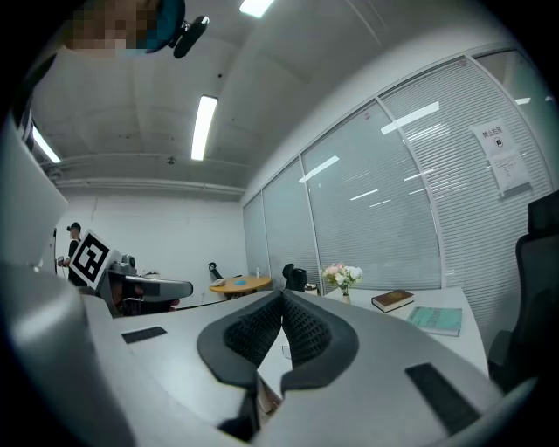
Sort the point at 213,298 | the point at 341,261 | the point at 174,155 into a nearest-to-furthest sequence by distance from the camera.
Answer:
1. the point at 341,261
2. the point at 174,155
3. the point at 213,298

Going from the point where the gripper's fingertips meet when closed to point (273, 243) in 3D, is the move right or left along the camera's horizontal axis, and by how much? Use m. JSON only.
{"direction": "left", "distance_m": 0.108}

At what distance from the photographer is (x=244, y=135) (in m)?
2.52

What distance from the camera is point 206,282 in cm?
260.2

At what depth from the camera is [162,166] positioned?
242.1cm

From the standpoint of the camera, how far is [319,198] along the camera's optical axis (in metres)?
1.42

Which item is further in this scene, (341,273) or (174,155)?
(174,155)

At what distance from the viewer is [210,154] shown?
2.78 metres

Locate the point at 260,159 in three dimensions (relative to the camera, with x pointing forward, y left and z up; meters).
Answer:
(2.583, 0.420, 1.365)

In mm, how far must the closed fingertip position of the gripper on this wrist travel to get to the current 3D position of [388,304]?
859

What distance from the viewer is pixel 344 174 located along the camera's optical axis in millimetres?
1160

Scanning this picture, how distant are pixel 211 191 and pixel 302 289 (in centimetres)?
288.5

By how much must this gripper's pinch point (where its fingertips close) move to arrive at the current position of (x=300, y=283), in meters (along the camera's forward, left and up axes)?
(0.994, -0.176, -0.464)

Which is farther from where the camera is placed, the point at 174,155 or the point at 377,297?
the point at 174,155

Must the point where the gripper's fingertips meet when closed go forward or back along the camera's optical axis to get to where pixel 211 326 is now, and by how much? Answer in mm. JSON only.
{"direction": "back", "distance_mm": 55}

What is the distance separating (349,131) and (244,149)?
2.57 m

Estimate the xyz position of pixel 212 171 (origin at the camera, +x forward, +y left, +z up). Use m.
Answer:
(3.106, 1.784, 1.390)

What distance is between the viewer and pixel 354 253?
108.8 centimetres

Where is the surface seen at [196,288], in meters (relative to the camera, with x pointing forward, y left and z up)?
(2.451, 1.862, -1.409)

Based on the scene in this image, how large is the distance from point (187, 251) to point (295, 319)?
3299mm

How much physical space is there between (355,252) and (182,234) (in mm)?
3283

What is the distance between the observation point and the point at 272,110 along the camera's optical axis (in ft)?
6.72

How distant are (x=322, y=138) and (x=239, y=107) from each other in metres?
1.75

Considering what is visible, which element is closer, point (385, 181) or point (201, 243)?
point (385, 181)

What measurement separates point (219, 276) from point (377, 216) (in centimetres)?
297.6

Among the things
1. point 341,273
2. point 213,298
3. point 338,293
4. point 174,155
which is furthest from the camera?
point 213,298

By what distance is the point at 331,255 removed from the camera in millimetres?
1284
